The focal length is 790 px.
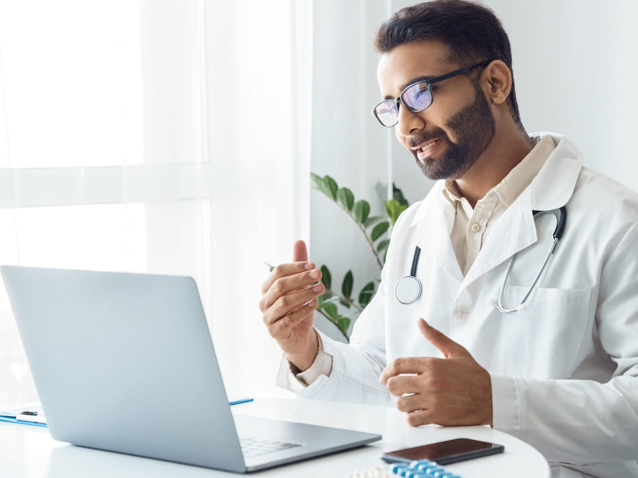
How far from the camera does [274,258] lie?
8.78 feet

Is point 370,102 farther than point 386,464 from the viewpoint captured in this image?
Yes

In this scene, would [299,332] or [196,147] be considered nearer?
[299,332]

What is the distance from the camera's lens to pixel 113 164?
2.31m

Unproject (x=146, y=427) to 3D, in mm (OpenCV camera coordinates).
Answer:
(-224, 244, 1020)

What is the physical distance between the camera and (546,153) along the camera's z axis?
1699 millimetres

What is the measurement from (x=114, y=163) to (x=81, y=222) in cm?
20

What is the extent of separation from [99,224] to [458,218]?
1085 mm

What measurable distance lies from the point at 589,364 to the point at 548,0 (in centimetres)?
194

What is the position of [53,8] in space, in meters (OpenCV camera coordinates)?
(-0.73, -0.63, 2.17)

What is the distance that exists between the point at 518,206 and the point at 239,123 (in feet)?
4.12

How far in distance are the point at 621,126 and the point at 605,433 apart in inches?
69.0

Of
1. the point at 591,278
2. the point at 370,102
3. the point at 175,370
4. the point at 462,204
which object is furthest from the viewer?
the point at 370,102

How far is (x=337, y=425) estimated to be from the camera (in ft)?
3.93

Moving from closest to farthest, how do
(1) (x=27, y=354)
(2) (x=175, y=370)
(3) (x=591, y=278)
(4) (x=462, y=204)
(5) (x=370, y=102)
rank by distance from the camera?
(2) (x=175, y=370)
(1) (x=27, y=354)
(3) (x=591, y=278)
(4) (x=462, y=204)
(5) (x=370, y=102)

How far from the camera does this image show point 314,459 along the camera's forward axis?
1.00 meters

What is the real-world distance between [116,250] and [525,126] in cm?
174

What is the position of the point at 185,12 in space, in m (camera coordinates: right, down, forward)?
(-0.41, -0.69, 2.42)

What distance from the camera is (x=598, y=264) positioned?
142cm

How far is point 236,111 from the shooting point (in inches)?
101

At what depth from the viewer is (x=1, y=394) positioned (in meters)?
2.08

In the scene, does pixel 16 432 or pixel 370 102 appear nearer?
pixel 16 432

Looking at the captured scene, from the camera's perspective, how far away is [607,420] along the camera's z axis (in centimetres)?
123
